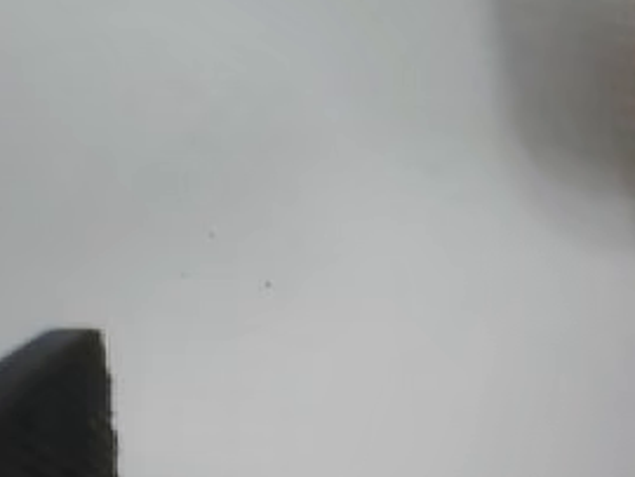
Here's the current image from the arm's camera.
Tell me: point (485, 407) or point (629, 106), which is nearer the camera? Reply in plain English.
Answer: Checking point (485, 407) against point (629, 106), the one with less depth is point (485, 407).
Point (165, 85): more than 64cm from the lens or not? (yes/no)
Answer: no
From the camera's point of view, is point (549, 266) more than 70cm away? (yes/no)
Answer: no
